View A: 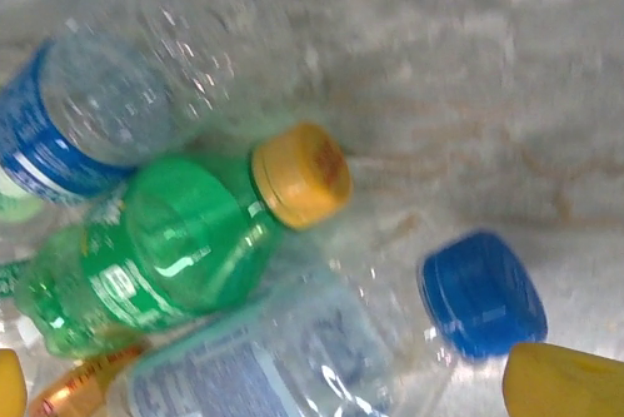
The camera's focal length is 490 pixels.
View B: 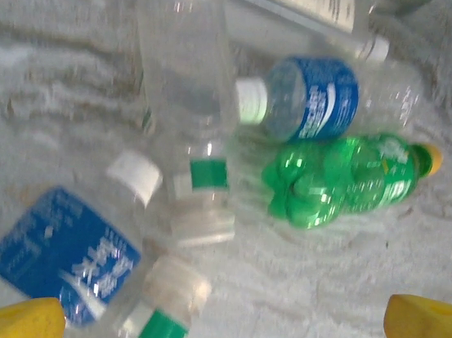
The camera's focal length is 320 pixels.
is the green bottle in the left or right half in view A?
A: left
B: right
A
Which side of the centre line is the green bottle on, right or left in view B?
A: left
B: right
B
